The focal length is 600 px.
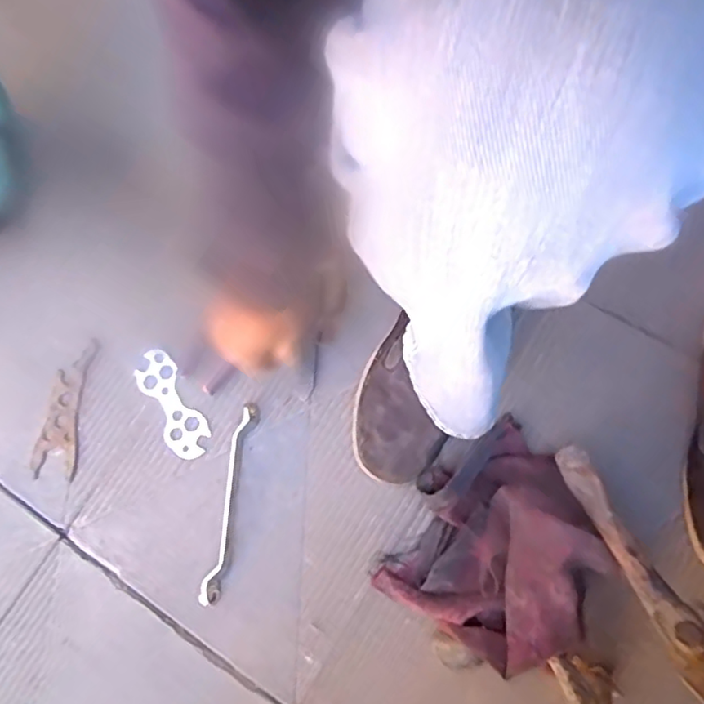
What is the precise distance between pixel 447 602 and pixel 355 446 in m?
0.17

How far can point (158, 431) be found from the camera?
630mm

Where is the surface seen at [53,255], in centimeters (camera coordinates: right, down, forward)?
(-35.6, -11.5, 71.8)

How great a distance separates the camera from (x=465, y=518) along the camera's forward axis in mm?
551

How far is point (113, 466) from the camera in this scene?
2.032ft

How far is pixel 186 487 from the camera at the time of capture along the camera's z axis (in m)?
0.61

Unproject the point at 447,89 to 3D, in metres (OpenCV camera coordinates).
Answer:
(0.024, -0.066, 0.150)

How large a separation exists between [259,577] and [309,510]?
77 millimetres

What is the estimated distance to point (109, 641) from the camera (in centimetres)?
57.1

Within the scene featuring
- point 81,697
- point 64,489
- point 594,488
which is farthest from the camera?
point 64,489

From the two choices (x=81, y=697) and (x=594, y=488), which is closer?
(x=594, y=488)

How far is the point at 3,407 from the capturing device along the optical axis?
25.32 inches

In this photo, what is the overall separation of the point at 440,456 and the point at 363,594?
149 millimetres

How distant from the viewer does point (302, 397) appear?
62.4cm

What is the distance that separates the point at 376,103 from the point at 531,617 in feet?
1.43

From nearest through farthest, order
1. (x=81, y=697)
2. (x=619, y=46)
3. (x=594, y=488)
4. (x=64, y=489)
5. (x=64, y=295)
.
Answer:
(x=619, y=46) < (x=594, y=488) < (x=81, y=697) < (x=64, y=489) < (x=64, y=295)

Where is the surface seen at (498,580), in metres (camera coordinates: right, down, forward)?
(0.127, 0.197, 0.520)

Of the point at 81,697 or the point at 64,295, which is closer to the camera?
the point at 81,697

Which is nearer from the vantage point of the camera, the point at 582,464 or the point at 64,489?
the point at 582,464

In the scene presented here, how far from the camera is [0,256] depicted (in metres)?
0.70

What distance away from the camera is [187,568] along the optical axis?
0.58m

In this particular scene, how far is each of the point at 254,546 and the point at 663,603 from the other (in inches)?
13.88

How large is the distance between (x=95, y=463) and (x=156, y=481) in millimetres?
69
